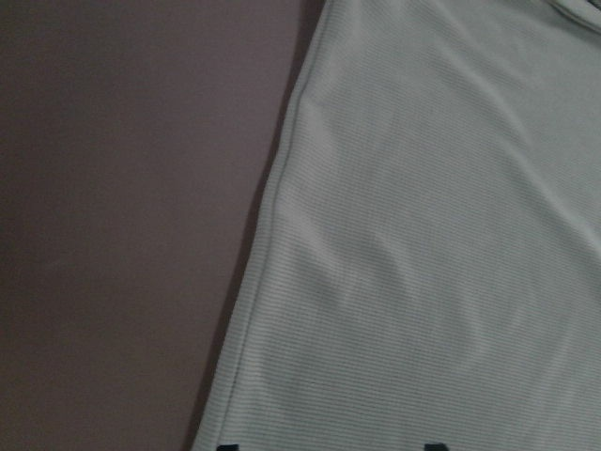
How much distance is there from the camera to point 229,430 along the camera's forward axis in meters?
0.181

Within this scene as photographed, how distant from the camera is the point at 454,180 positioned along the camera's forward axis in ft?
0.788

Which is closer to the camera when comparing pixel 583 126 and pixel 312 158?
pixel 312 158

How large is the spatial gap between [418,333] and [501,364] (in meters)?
0.057

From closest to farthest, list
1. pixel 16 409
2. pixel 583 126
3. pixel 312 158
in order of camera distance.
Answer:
pixel 16 409 → pixel 312 158 → pixel 583 126

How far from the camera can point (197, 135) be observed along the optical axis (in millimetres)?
195

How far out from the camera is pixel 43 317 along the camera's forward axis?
166 mm

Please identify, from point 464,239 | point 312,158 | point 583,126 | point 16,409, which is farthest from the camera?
point 583,126

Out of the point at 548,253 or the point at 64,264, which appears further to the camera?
the point at 548,253

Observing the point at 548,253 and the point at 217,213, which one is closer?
the point at 217,213

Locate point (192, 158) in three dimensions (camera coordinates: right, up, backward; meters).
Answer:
(-0.048, 0.031, -0.193)

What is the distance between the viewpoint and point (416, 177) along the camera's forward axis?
0.766 ft

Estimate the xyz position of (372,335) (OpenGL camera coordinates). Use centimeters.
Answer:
(3.5, -5.3, -21.4)

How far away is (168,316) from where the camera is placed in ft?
0.597

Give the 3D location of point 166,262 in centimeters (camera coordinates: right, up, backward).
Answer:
(-5.7, -1.5, -18.4)

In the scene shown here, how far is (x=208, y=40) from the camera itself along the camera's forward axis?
0.202 m

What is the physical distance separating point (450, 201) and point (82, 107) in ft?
0.605

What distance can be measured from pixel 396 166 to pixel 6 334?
18.8cm

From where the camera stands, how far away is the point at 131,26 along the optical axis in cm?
19.0

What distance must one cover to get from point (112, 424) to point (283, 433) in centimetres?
7.1

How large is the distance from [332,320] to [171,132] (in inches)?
4.45

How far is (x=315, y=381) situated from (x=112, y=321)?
9.3cm

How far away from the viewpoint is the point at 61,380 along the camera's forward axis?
0.165 m
